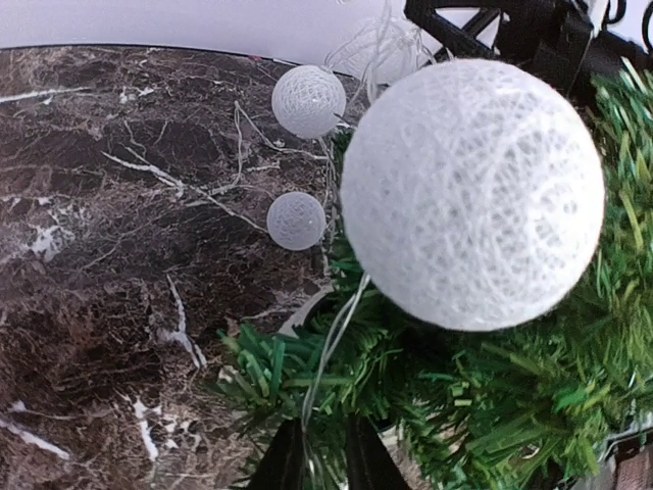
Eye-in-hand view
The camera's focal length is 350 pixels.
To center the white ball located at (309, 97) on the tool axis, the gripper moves 0.01 m to the left and 0.09 m up.
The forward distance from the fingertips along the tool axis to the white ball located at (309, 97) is 0.16 m.
